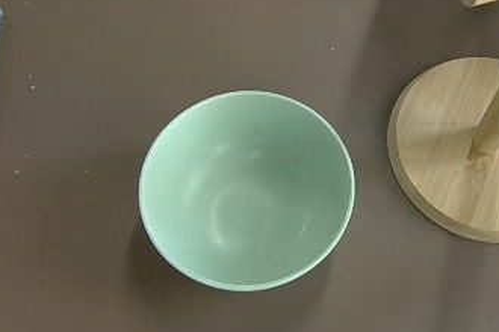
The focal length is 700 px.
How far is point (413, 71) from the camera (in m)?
0.56
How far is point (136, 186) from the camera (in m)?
0.49
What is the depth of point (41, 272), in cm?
45.9
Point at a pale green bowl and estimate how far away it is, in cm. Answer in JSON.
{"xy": [248, 174], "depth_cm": 48.7}
